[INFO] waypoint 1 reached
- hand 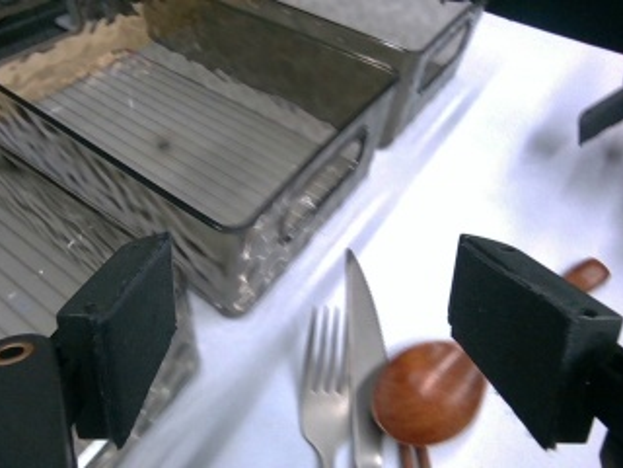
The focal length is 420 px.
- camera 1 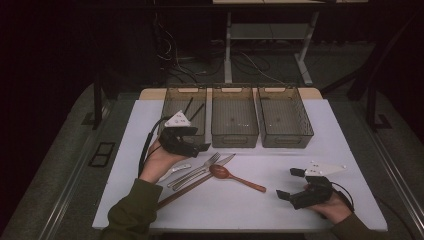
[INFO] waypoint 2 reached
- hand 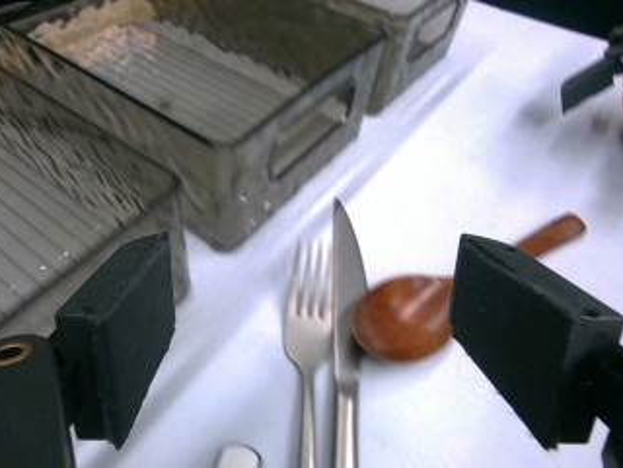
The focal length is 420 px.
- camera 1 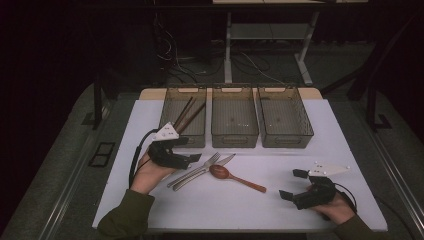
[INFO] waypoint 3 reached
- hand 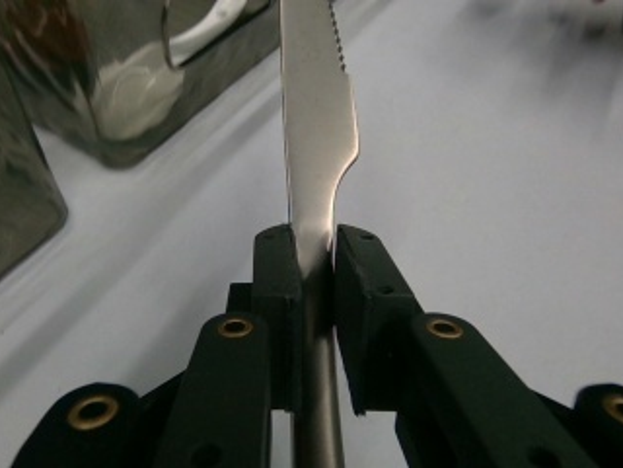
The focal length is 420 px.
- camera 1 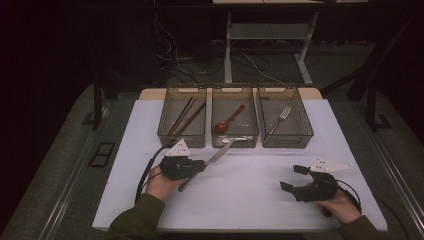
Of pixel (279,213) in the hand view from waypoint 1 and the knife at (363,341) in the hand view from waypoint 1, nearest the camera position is pixel (279,213) in the hand view from waypoint 1.
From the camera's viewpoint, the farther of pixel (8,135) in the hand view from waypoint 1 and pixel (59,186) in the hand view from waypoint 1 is pixel (8,135) in the hand view from waypoint 1.
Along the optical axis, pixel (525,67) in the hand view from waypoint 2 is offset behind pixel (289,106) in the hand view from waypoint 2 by 0.219 metres.
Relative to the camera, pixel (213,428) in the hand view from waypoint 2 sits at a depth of 0.177 metres.
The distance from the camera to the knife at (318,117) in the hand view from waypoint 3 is 0.119 metres.
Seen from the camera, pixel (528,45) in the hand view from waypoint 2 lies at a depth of 0.451 metres.
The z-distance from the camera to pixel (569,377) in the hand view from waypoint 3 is 0.158 metres.
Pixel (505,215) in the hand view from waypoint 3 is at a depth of 0.199 metres.
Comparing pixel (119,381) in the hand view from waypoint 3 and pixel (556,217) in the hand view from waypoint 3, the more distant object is pixel (556,217) in the hand view from waypoint 3.
